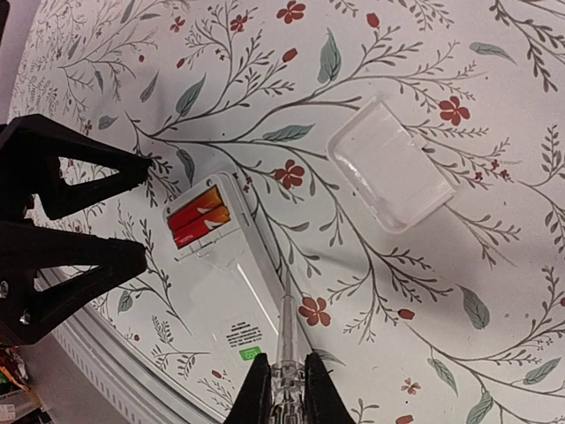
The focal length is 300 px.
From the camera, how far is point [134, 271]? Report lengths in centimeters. 11.3 cm
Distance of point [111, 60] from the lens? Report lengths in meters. 0.219 m
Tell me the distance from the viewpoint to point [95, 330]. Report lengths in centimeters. 25.6 cm
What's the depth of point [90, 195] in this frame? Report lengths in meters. 0.155 m
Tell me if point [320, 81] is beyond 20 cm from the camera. no
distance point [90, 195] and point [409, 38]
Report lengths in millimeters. 196 mm
